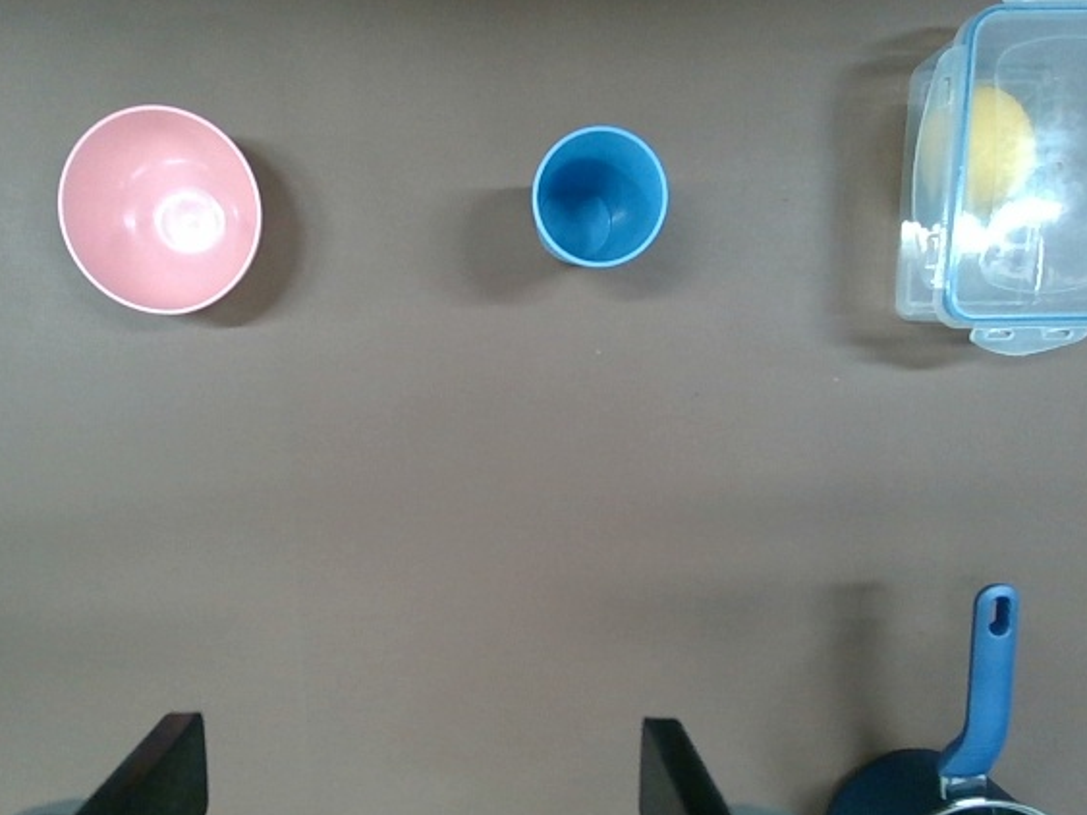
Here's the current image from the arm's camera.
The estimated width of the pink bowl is five inches.
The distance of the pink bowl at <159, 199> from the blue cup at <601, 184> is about thirteen inches.
